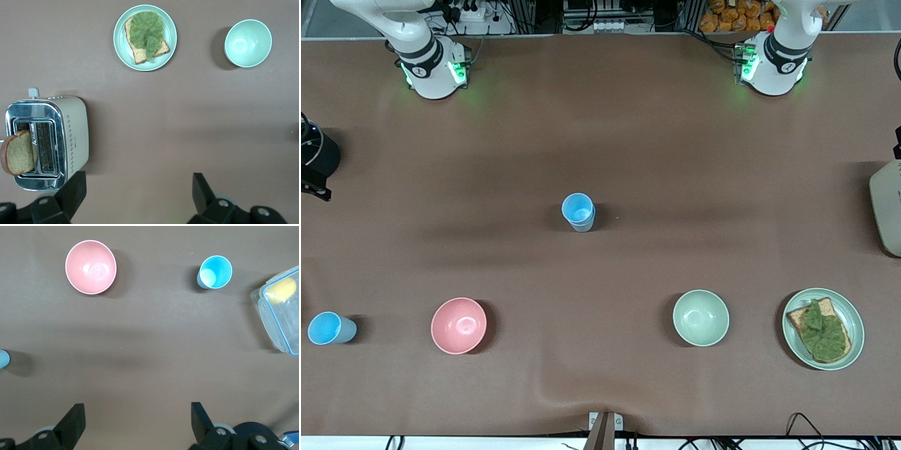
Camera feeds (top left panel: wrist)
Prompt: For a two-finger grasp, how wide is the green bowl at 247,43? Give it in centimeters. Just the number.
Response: 13.5

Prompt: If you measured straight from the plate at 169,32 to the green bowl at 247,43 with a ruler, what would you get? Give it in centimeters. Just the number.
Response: 25.1

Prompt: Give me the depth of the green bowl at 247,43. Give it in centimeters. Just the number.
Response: 56.5

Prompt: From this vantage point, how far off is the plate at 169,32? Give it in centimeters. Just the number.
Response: 57.2

